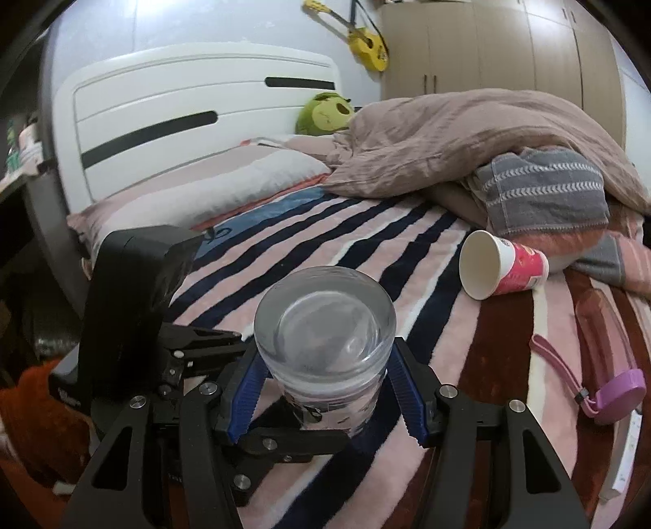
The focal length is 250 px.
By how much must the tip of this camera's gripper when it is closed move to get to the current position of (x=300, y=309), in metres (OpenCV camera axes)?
(-0.011, -0.023, -0.027)

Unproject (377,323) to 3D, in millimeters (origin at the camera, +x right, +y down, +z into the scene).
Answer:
(21, 18, 96)

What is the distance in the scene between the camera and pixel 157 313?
104 millimetres

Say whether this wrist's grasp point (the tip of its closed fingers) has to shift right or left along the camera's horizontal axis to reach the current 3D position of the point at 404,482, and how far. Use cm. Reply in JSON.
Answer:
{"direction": "right", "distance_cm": 5.5}

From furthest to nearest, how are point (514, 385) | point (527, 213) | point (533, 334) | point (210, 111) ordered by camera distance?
1. point (210, 111)
2. point (527, 213)
3. point (533, 334)
4. point (514, 385)

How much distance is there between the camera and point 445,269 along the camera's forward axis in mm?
323

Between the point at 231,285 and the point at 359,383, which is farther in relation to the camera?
the point at 231,285

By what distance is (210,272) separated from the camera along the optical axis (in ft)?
1.135

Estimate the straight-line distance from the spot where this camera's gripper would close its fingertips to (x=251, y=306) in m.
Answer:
0.176

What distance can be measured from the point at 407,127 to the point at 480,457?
73.7 centimetres

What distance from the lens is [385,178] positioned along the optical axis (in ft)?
1.678

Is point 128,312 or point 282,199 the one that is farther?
point 282,199

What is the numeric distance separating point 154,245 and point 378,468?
0.629 feet

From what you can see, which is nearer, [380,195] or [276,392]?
[276,392]

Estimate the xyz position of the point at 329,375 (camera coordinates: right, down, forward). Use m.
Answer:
(0.002, 0.036, 0.086)

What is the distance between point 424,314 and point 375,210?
0.314 metres

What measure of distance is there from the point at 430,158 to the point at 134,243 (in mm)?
528

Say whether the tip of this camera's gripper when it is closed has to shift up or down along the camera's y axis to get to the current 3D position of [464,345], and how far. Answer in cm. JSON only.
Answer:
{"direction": "down", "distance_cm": 3.1}

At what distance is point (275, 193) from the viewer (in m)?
0.573

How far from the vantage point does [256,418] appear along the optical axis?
182 mm

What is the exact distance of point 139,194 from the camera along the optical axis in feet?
1.428

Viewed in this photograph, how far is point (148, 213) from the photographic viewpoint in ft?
1.157

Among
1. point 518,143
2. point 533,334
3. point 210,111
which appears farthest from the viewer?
point 210,111

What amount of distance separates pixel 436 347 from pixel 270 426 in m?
0.167

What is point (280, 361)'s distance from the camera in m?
0.090

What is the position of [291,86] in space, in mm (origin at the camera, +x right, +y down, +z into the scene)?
(-160, -923, 951)

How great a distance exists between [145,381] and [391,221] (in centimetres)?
46.1
